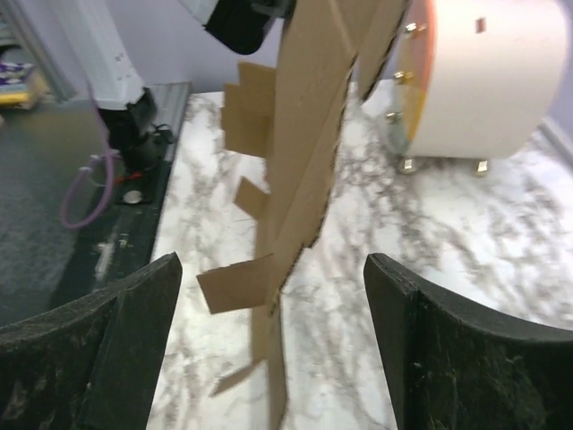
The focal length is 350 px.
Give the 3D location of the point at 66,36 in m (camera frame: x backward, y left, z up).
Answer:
(-0.467, 0.297, 0.242)

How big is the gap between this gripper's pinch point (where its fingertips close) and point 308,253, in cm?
38.0

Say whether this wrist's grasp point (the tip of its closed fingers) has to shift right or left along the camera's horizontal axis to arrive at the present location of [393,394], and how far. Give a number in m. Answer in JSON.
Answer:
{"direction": "right", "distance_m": 0.042}

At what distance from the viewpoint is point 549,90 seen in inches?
17.68

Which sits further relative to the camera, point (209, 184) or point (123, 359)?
point (209, 184)

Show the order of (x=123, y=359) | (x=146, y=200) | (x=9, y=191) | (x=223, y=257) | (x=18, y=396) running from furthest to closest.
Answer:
(x=9, y=191) → (x=146, y=200) → (x=223, y=257) → (x=123, y=359) → (x=18, y=396)

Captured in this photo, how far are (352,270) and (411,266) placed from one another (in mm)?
85

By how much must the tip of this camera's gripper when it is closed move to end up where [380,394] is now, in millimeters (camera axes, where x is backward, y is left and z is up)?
(-248, -111, -184)

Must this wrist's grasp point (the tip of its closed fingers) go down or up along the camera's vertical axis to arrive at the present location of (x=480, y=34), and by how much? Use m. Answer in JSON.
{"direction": "up", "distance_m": 0.247}

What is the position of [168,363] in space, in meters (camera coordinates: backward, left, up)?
(-0.432, 0.147, -0.181)

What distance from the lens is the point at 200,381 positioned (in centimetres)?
41.7

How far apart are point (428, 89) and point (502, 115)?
0.376ft

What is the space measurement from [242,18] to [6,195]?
21.90 inches

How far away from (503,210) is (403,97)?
0.795 ft

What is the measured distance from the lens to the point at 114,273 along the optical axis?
518 millimetres

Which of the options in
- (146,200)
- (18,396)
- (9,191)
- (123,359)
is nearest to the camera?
(18,396)

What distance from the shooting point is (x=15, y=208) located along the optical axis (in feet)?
2.012

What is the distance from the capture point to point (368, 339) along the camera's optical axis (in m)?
0.439

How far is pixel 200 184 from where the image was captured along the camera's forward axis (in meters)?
0.630

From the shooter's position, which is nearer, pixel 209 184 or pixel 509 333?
pixel 509 333

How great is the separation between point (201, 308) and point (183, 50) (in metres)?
0.605

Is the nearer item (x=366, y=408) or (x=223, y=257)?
(x=366, y=408)

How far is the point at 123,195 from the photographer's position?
2.014 feet

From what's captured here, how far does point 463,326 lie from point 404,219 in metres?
0.504

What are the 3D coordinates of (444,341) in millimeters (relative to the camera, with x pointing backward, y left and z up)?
(-79, -35, -28)

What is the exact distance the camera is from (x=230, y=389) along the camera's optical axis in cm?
40.9

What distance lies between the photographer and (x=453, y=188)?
1.940 ft
